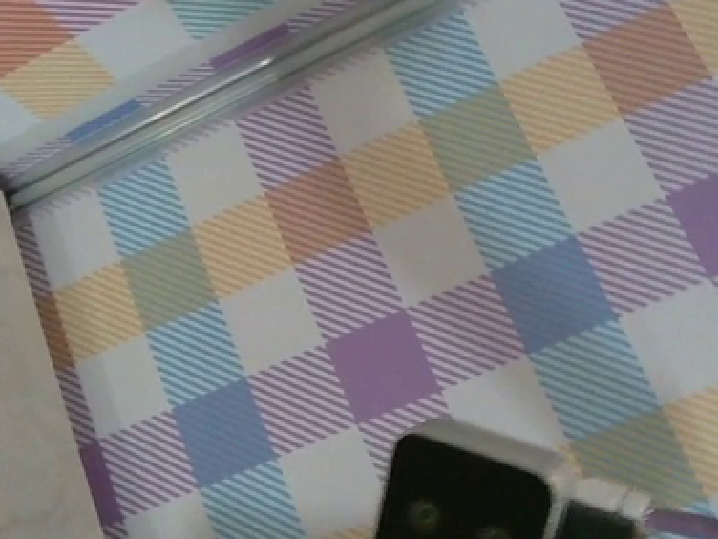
Q1. Of point (327,25) and point (161,10), which one is farther from the camera?
Options: point (161,10) | point (327,25)
A1. point (327,25)

Q2. Looking at this photo, what's the depth of point (657,333)?
Options: 711 mm | 353 mm
A2. 711 mm

Q3. Tell me the distance between point (109,281) and point (657,333).
Options: 556 mm | 956 mm
A3. 556 mm

